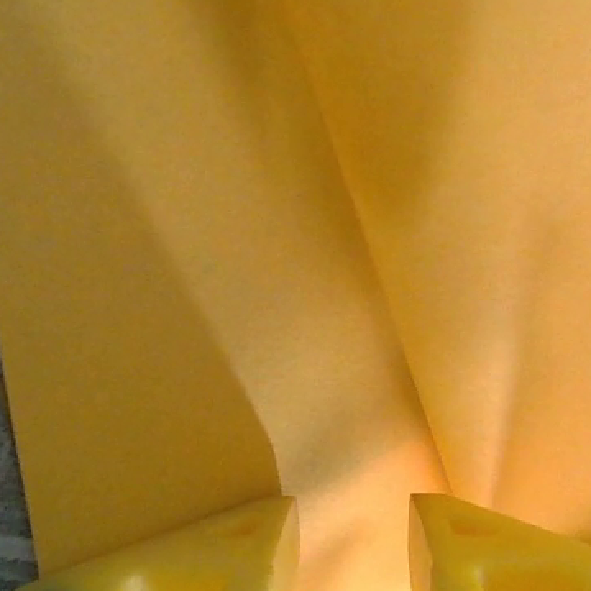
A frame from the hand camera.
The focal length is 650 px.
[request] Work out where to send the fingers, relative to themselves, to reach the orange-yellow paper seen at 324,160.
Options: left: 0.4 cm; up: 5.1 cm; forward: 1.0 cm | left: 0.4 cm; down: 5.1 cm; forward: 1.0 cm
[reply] left: 0.4 cm; up: 5.1 cm; forward: 1.0 cm
